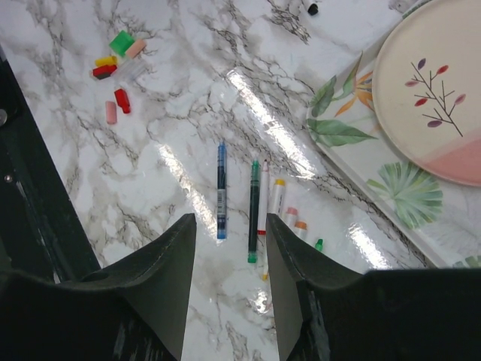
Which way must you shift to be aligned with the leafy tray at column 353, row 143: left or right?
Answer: My answer: right.
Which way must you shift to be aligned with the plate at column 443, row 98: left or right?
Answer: My answer: right.
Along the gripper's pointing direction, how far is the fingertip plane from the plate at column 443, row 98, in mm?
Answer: Roughly 173mm ahead of the tips.
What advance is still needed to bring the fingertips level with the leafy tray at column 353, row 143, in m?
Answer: Estimated 0.157m.
